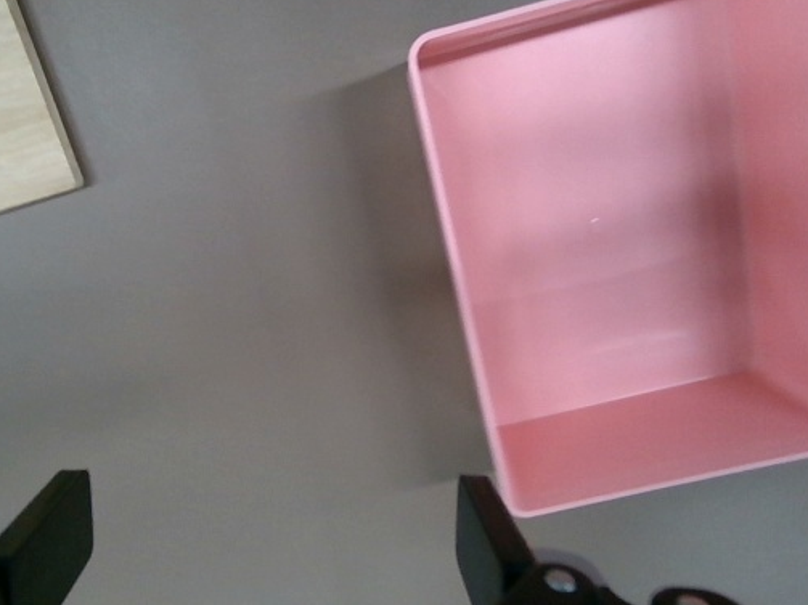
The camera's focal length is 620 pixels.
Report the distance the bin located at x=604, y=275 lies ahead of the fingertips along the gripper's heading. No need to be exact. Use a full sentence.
Along where the gripper points, the separation between its tips and the bin located at x=604, y=275 is 31 centimeters.
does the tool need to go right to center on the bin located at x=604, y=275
yes
